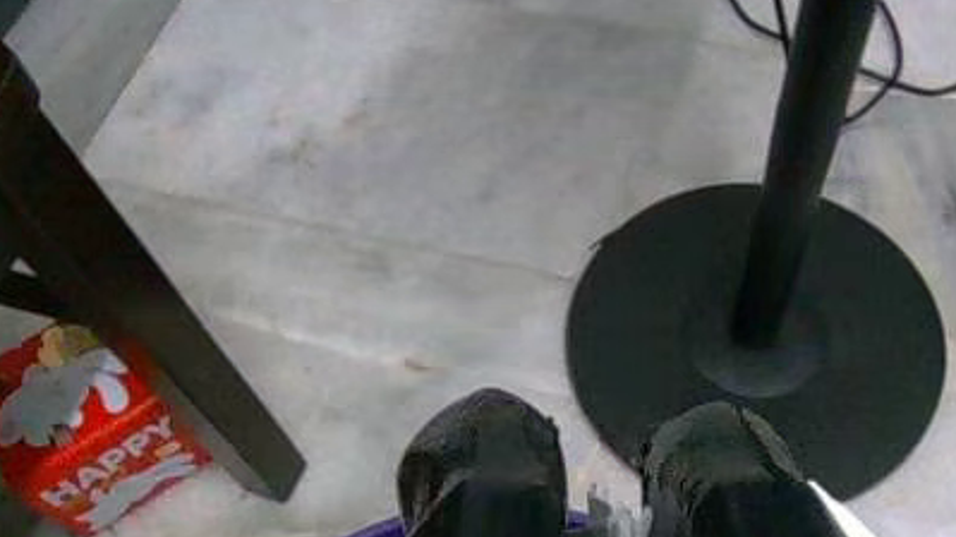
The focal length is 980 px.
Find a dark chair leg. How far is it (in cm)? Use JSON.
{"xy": [80, 248], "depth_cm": 44.3}
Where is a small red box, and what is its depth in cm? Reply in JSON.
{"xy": [80, 435], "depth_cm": 65.4}
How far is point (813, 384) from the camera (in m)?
0.731
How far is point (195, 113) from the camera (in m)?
0.916
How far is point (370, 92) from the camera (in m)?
0.908
